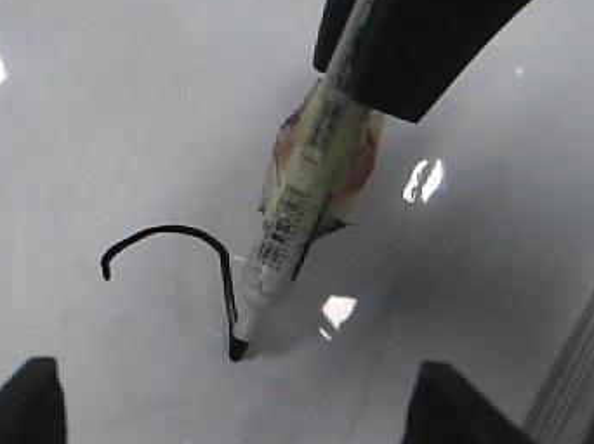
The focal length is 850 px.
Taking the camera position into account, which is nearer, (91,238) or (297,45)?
(91,238)

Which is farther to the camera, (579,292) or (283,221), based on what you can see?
(579,292)

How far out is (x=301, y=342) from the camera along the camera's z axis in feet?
0.846

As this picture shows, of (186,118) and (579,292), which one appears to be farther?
(579,292)

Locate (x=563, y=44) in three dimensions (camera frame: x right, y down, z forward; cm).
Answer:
(11.5, -7.7, 37.7)

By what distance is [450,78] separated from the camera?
0.210 metres

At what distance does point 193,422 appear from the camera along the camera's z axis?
9.20 inches

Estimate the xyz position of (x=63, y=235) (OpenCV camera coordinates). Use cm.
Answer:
(-6.7, 0.4, 24.1)

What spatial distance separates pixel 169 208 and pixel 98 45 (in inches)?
2.45

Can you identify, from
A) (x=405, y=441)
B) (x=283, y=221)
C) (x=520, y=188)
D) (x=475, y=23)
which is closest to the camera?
(x=405, y=441)

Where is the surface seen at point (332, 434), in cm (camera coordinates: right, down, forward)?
(1.0, 6.0, 24.9)

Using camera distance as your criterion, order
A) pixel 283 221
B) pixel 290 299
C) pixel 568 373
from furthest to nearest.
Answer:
1. pixel 568 373
2. pixel 290 299
3. pixel 283 221

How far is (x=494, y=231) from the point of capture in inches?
12.23

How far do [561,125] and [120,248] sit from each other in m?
0.195

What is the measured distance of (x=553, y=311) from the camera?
0.304 m

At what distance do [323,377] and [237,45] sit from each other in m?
0.121

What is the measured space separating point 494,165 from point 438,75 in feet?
0.409

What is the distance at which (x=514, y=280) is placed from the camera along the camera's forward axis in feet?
0.996

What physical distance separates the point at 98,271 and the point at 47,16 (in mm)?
91

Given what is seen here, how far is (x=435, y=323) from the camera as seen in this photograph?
282 mm

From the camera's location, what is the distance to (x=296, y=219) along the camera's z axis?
0.734 ft

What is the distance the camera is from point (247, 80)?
0.296 metres

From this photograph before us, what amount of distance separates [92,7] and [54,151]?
0.060 meters
